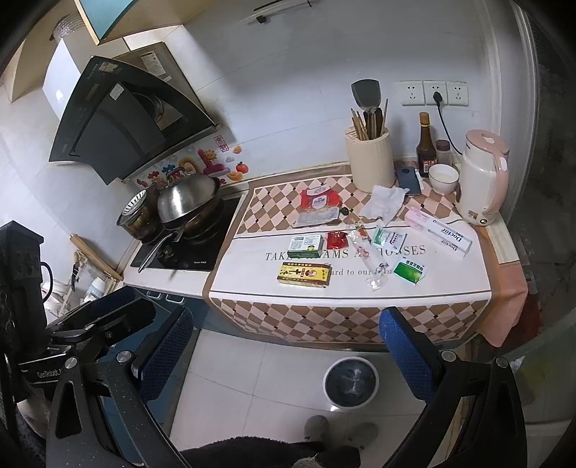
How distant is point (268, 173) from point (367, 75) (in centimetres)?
61.2

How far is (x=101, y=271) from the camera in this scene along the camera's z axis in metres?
0.997

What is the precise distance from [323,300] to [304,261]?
14.5cm

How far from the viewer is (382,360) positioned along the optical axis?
1.023 metres

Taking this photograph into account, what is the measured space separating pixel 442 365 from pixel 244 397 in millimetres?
1465

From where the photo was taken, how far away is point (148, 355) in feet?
0.228

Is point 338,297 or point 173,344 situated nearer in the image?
point 173,344

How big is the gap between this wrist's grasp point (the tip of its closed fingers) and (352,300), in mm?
437

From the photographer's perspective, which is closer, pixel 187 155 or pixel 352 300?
pixel 352 300

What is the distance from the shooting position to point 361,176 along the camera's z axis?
70.8cm

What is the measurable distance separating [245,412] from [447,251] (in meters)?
1.375

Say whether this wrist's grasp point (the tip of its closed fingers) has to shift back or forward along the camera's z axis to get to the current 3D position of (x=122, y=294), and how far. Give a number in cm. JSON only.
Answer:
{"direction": "forward", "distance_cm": 6.3}

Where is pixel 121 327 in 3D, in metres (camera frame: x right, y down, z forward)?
(-0.103, 0.052, 0.103)

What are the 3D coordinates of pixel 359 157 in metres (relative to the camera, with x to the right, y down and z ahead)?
(0.237, -0.281, 0.652)

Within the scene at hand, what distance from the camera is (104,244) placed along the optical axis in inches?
39.47

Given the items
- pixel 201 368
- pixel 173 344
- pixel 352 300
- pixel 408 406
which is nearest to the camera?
pixel 173 344

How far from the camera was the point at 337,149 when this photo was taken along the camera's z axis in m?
0.803

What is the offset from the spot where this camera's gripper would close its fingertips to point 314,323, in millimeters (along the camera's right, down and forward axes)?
(84, 197, 497)

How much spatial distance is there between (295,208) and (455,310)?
639mm

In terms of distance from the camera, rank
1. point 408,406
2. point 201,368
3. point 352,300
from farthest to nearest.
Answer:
point 201,368, point 408,406, point 352,300

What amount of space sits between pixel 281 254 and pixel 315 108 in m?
0.534

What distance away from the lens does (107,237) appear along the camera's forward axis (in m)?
1.020

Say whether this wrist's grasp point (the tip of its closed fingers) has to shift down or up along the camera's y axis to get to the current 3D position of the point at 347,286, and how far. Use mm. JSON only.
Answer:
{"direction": "down", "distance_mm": 72}

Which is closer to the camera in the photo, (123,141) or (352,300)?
(352,300)

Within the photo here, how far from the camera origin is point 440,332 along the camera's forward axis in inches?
20.09

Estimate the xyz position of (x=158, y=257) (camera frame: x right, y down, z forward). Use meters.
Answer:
(-0.659, 0.069, 1.012)

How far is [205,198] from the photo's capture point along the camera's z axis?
0.808 m
